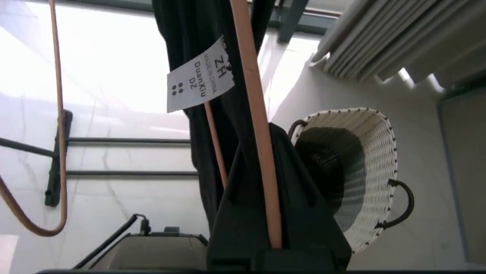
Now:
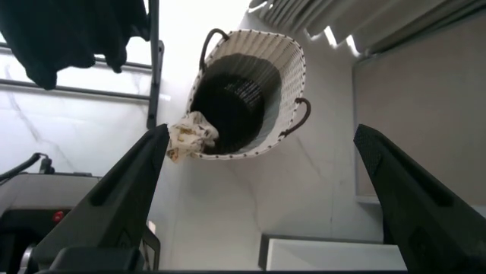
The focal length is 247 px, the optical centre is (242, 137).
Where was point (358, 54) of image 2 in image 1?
[441, 89]
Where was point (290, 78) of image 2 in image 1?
[375, 149]
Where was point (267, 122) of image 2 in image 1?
[350, 193]
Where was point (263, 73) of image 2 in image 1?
[339, 139]
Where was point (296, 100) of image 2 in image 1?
[390, 182]
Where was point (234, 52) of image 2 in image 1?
[311, 127]
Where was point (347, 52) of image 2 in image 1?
[428, 89]
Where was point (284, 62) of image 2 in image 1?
[365, 130]
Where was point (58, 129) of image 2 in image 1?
[146, 211]
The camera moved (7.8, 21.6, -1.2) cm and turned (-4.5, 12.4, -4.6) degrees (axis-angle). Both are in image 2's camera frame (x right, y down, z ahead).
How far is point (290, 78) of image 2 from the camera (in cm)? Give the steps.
Same point in image 1: (375, 149)
Lens distortion: small
With the camera's turn undone = (375, 149) rotated by (4.5, -12.4, 4.6) degrees = (312, 137)
Parallax in y = 137 − 78 = 59 px
Pixels from centre = 137 − 137 = 0 px
Depth = (focal length × move down − pixels from centre × move ahead) ÷ parallax = (247 × 21.6 − 0 × (-1.2)) ÷ 59 = (5335.2 − 0) ÷ 59 = 5335.2 ÷ 59 = 90.4 cm
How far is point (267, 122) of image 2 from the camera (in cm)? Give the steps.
Same point in image 1: (350, 193)
Lens distortion: small
With the camera's turn undone = (350, 193) rotated by (4.5, -12.4, 4.6) degrees = (286, 176)
Parallax in y = 176 − 122 = 54 px
Pixels from centre = 176 − 137 = 39 px
Depth = (focal length × move down − pixels from centre × move ahead) ÷ parallax = (247 × 21.6 − 39 × (-1.2)) ÷ 54 = (5335.2 − (-46.8)) ÷ 54 = 5382 ÷ 54 = 99.7 cm
